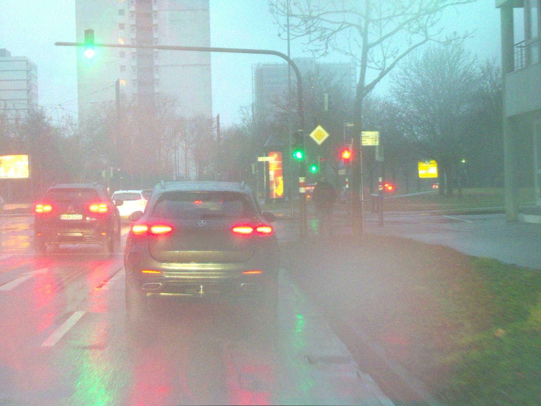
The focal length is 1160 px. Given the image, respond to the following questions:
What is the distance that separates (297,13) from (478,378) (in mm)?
16054

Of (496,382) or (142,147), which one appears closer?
(496,382)

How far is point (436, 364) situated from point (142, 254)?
4.84m

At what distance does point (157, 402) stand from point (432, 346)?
422 centimetres

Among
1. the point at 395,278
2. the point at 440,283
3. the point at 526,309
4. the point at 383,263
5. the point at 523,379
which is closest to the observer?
the point at 523,379

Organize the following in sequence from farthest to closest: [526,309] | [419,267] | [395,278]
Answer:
[419,267]
[395,278]
[526,309]

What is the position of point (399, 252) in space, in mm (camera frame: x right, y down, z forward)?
(2263, 872, 20436)

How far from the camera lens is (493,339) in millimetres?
9482

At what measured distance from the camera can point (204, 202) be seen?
13.1 metres

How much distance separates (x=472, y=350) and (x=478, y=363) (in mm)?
728

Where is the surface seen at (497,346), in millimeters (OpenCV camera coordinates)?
(1827, 1144, 9343)

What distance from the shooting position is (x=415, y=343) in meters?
10.3

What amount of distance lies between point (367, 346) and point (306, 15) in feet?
38.8

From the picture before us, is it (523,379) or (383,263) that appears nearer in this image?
(523,379)

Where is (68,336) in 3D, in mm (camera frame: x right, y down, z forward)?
(-2121, 1384, 12119)

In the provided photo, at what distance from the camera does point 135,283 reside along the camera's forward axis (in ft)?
42.6

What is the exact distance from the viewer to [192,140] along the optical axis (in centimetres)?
1311

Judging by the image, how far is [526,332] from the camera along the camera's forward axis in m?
9.51

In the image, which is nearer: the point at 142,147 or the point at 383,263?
the point at 142,147

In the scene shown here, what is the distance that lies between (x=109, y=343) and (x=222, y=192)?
6.90 feet

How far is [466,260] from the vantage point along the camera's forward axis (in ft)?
57.5

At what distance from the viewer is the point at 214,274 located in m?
13.0

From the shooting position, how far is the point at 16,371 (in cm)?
959
